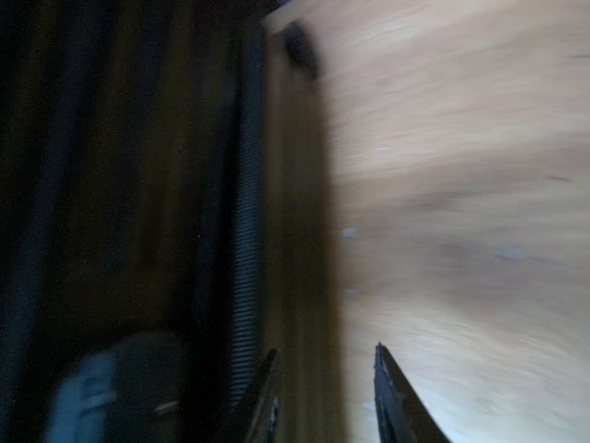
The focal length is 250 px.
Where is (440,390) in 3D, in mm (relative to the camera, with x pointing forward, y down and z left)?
(144, 96, -89)

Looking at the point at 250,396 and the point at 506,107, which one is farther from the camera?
the point at 506,107

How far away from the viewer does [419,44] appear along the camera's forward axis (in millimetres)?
211

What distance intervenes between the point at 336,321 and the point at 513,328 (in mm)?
111

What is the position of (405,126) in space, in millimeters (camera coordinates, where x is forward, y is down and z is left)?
(199, -74, -93)

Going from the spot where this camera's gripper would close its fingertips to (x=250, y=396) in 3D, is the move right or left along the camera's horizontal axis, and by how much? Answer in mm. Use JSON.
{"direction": "left", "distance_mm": 22}

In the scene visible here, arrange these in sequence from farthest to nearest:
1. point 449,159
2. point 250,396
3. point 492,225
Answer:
point 449,159 > point 492,225 > point 250,396

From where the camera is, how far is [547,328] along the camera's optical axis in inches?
4.84

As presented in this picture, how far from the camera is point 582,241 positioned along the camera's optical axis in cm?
12.3

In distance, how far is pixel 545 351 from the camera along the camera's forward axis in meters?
0.122

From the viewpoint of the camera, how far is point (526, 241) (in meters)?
0.137

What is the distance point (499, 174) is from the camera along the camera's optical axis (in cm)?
15.3

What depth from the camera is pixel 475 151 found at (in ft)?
0.539

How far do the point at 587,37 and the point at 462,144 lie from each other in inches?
3.68

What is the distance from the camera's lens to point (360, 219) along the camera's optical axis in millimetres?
201

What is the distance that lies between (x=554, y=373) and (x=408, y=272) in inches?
3.36

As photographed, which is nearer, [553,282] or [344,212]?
[553,282]

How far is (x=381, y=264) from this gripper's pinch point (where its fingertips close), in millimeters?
106

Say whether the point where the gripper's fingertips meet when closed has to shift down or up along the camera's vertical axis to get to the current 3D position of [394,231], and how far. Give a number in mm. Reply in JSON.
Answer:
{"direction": "up", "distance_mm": 43}

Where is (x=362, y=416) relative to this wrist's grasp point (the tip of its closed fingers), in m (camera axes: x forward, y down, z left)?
(0.071, 0.074, -0.037)

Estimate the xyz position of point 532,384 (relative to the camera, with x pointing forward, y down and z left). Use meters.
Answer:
(0.122, 0.081, -0.127)

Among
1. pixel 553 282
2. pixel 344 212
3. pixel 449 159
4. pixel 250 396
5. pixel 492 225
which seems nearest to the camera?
pixel 250 396

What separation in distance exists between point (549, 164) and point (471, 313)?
0.099 meters

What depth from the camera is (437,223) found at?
0.549 ft

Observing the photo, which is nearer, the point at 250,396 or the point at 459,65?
the point at 250,396

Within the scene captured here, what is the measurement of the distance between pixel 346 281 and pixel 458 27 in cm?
21.7

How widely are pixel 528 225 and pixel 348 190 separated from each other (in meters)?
0.124
